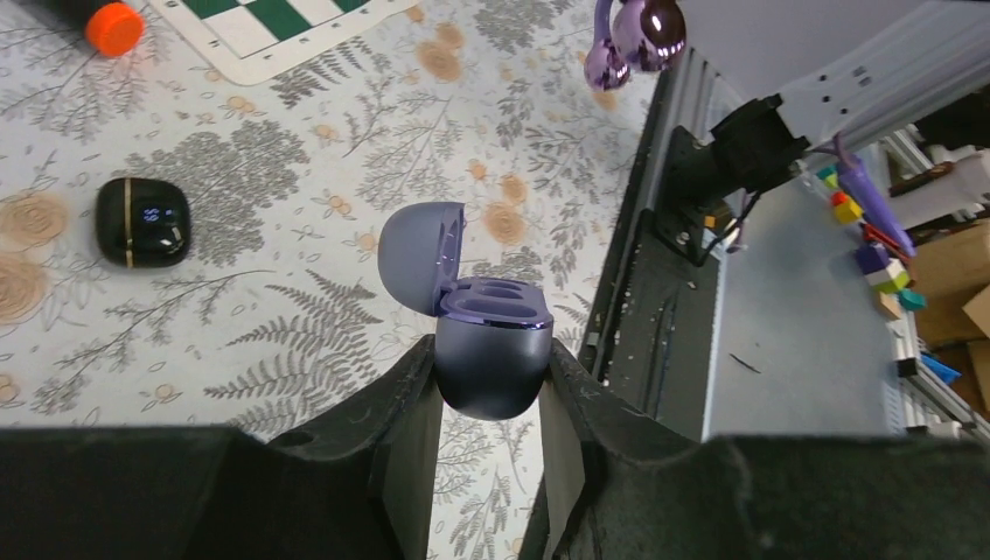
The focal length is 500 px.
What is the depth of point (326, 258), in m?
0.344
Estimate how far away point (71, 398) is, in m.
0.248
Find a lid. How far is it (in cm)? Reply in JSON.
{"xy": [420, 238], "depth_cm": 10.9}
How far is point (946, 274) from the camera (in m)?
2.586
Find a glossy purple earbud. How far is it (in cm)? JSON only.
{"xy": [641, 46], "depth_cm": 11.5}
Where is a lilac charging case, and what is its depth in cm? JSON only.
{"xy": [493, 315], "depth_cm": 11.0}
